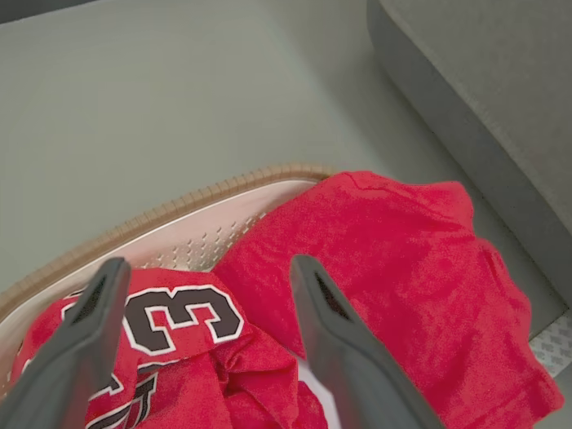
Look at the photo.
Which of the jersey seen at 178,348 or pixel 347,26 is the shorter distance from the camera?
the jersey seen at 178,348
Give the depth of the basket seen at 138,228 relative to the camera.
It's 24.1 centimeters away.
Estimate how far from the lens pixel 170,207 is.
About 24.9 centimeters.
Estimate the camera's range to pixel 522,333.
The camera is 25.4 centimeters from pixel 522,333.
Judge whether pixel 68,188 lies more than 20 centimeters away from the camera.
Yes
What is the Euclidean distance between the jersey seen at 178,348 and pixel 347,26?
About 49.1 centimeters, straight-line.
